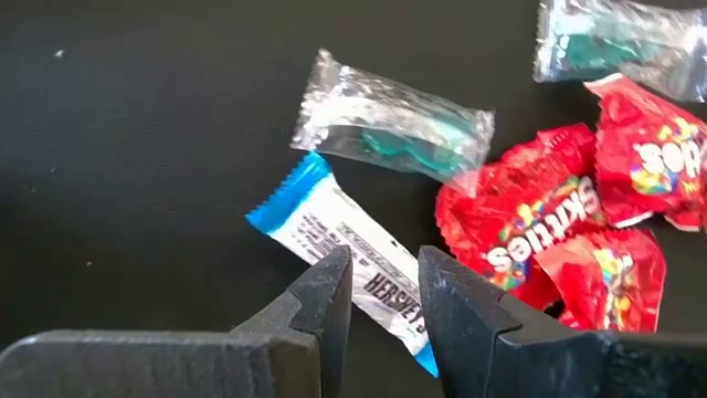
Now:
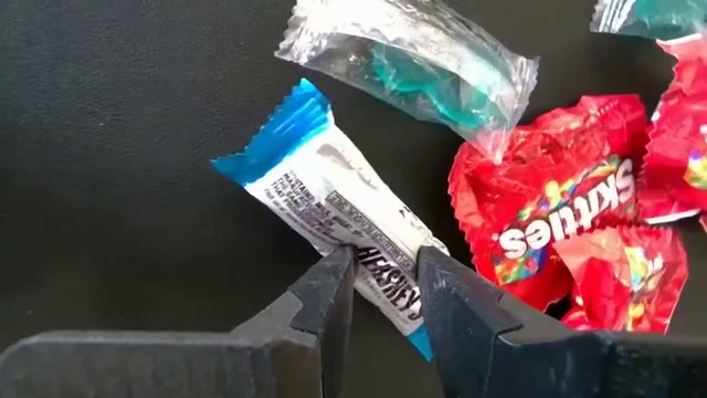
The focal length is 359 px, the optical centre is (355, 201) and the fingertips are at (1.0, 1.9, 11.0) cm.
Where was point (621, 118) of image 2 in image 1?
[573, 145]
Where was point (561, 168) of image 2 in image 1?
[529, 193]
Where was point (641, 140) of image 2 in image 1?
[591, 161]
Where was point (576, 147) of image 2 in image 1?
[538, 174]
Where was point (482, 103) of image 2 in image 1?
[450, 155]
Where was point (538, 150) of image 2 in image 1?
[506, 181]
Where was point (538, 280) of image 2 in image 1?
[528, 287]
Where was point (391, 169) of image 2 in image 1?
[390, 215]
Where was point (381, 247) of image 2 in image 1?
[384, 271]
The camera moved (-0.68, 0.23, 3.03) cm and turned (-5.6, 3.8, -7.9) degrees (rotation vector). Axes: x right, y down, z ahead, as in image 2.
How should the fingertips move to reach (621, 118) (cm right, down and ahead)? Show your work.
Match in image 1: (573, 145)
Lens distortion: small
Corrected for the turn = (573, 145) rotated by (5.6, -3.8, 7.9) degrees = (553, 140)
Disparity in x = 553 - 621 = -68 px
Pixels from centre = 553 - 355 = 198 px
Depth = (focal length · move right - pixels from centre · move ahead) / disparity = (359 · (-0.68) - 198 · 3.03) / (-68) = (-244.12 - 599.94) / (-68) = -844.06 / (-68) = 12.4 cm
Right of the camera = (x - centre x) · depth / focal length = (621 - 355) · 12.4 / 359 = 9.2 cm
Down from the camera = (y - centre y) · depth / focal length = (118 - 201) · 12.4 / 359 = -2.9 cm
From the fingertips = (right, down, depth) - fingertips = (9.2, -2.9, 12.4) - (1.0, 1.9, 11.0) = (8.2, -4.8, 1.4) cm
Between the fingers? no
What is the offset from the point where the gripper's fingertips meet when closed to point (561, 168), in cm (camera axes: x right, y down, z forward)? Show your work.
Match in image 1: (529, 193)
Lens distortion: small
Corrected for the turn = (529, 193) rotated by (5.6, -3.8, 7.9) degrees = (503, 180)
Disparity in x = 503 - 561 = -58 px
Pixels from centre = 503 - 355 = 148 px
Depth = (focal length · move right - pixels from centre · move ahead) / disparity = (359 · (-0.68) - 148 · 3.03) / (-58) = (-244.12 - 448.44) / (-58) = -692.56 / (-58) = 11.9 cm
Right of the camera = (x - centre x) · depth / focal length = (561 - 355) · 11.9 / 359 = 6.8 cm
Down from the camera = (y - centre y) · depth / focal length = (168 - 201) · 11.9 / 359 = -1.1 cm
From the fingertips = (right, down, depth) - fingertips = (6.8, -1.1, 11.9) - (1.0, 1.9, 11.0) = (5.8, -3.0, 0.9) cm
Between the fingers? no
